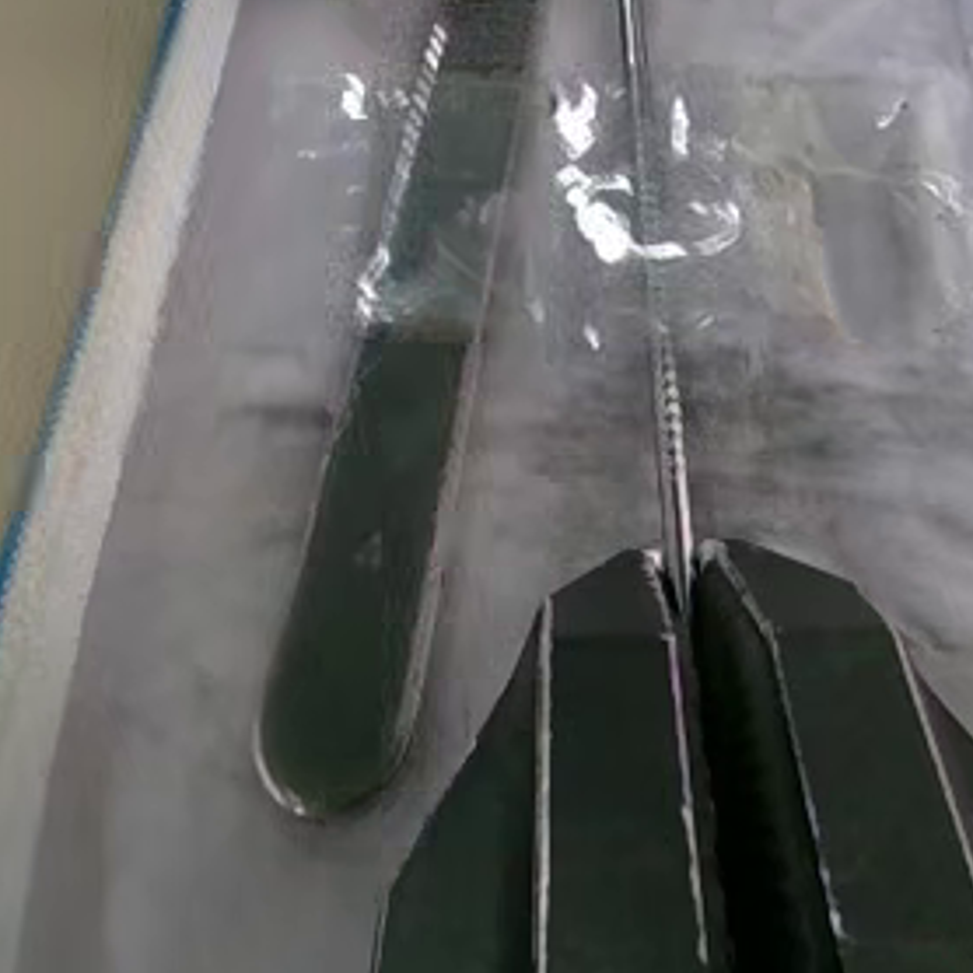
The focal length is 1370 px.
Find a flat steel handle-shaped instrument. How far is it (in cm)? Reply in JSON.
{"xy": [407, 369], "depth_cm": 11.6}
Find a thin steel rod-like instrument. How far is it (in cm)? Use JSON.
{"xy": [659, 341], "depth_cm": 11.6}
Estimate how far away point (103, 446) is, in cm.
11.4
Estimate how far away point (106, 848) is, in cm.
9.6
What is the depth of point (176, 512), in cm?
10.9
